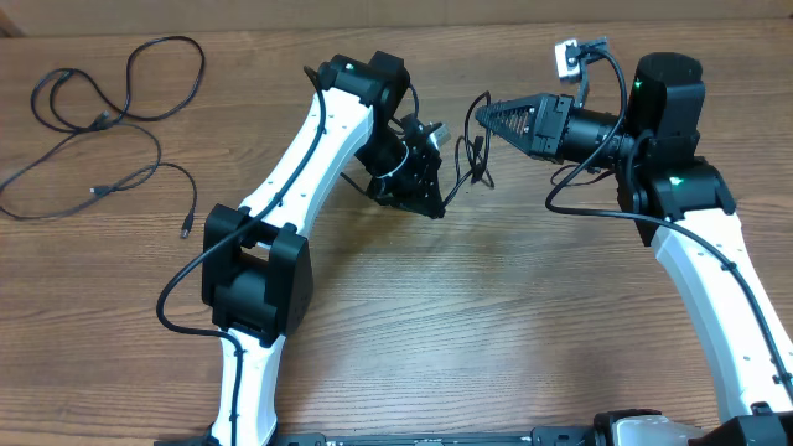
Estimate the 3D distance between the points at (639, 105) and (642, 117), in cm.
1.1
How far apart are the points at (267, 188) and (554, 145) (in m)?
0.29
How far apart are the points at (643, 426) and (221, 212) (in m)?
0.50
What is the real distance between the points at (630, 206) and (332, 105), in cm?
30.9
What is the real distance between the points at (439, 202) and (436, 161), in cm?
7.8
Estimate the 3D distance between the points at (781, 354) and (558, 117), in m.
0.32
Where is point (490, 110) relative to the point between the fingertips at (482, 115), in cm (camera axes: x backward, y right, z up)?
0.9, 0.7, 0.4
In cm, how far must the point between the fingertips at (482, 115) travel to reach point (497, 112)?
2.0
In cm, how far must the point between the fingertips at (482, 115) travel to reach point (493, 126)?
2.2
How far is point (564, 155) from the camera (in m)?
0.61
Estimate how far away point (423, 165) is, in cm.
71.5
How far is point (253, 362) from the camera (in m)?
0.58
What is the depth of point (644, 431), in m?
0.61
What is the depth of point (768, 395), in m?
0.41
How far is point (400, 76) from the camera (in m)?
0.72
